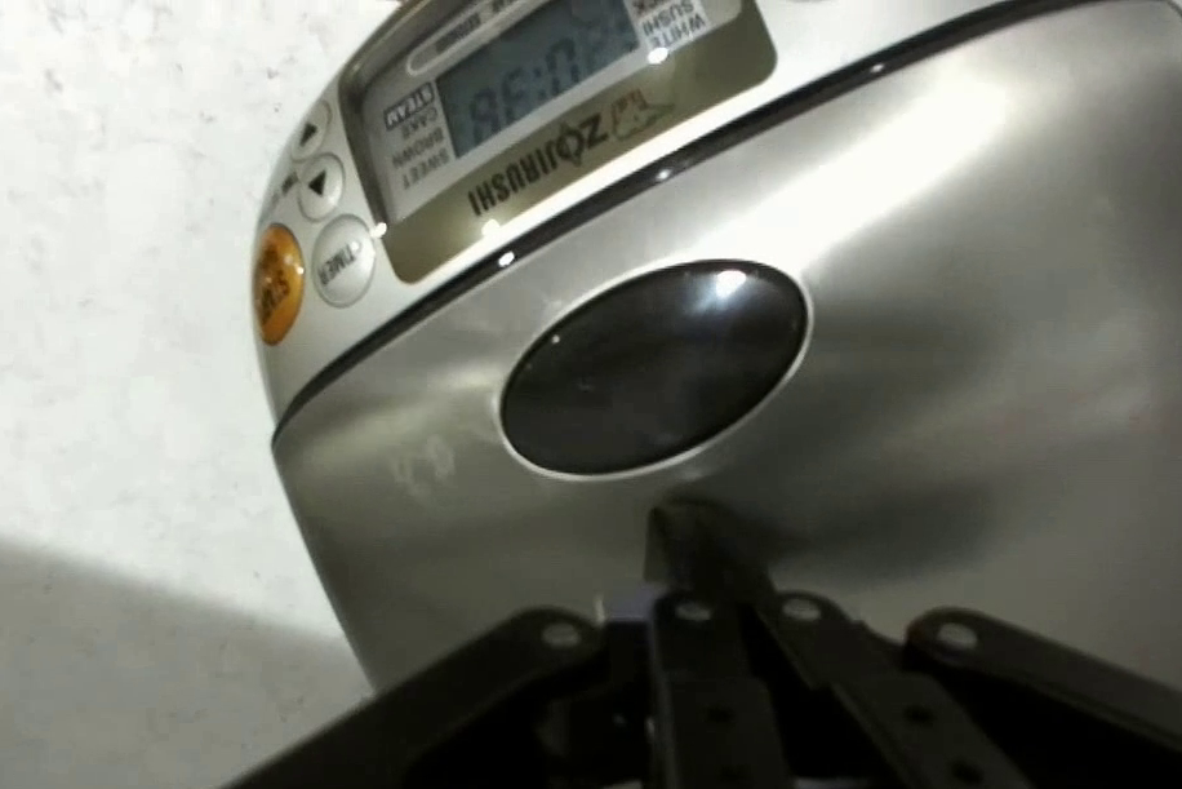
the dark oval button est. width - 1.3 inches
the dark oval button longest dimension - 2.4 inches
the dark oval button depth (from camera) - 6.9 inches
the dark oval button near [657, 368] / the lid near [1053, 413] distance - 2.7 inches
